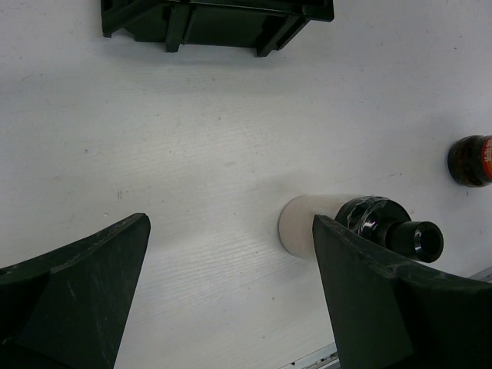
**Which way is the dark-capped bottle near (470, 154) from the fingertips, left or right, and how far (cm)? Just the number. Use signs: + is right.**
+28.1

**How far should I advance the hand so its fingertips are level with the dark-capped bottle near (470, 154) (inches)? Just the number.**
7.0

